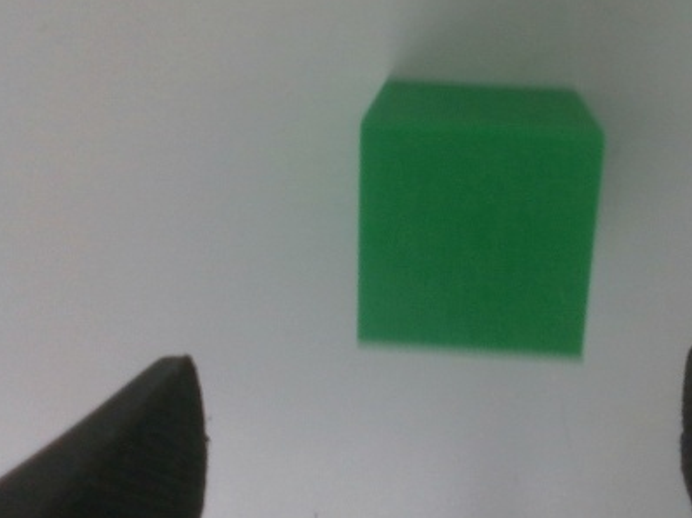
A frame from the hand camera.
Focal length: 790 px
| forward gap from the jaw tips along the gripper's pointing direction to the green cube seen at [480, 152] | 1.8 in |
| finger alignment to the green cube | right: 0.2 in, up: 1.0 in |
